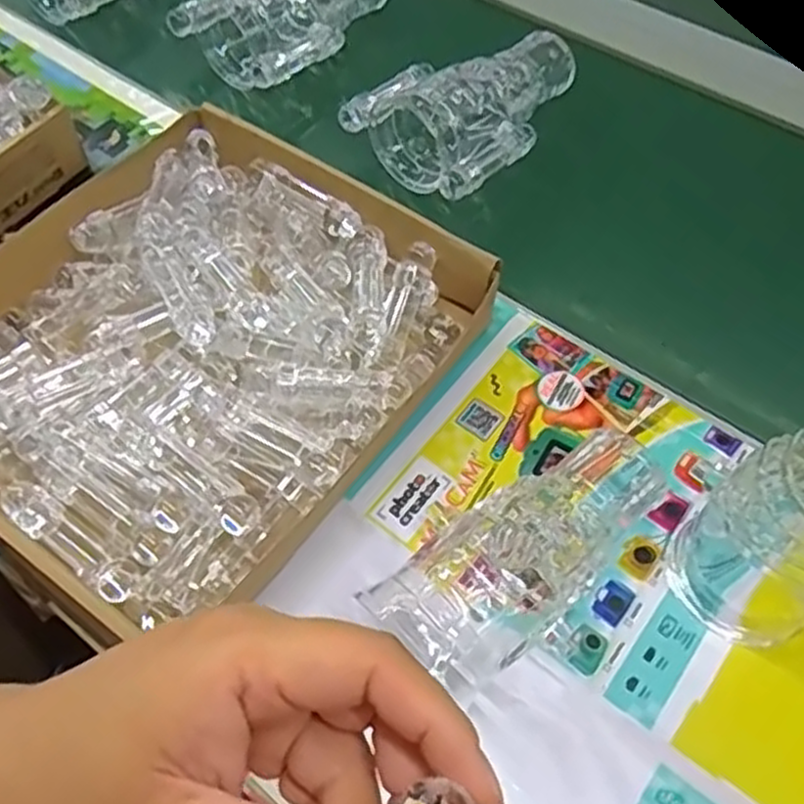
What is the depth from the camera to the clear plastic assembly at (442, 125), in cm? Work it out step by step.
Edges: (378, 161), (573, 57)
Physical size parallel to the image plane ≈ 17.6 cm
Size in the image = sqrt((573 - 378)^2 + (161 - 57)^2) = 221 px
Focal length ≈ 770 px
Depth = focal length * physical size / size in the image = 770 * 17.6 / 221 = 61.3 cm
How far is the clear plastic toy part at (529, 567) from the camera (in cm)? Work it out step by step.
Edges: (408, 651), (638, 442)
Physical size parallel to the image plane ≈ 16.4 cm
Size in the image = sqrt((638 - 408)^2 + (651 - 442)^2) = 311 px
Depth = focal length * physical size / size in the image = 770 * 16.4 / 311 = 40.6 cm
